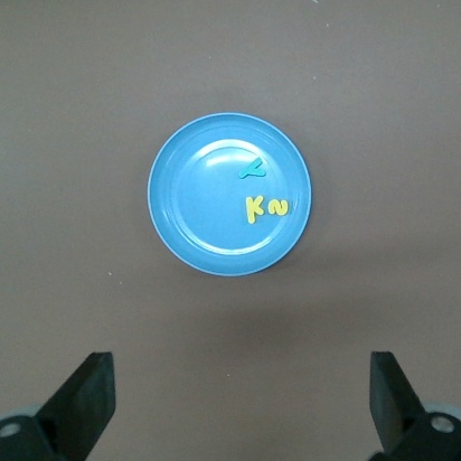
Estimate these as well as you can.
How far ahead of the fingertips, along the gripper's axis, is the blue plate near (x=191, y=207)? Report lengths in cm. 37.9 cm
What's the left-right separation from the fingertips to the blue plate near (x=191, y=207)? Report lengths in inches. 3.5 in to the left
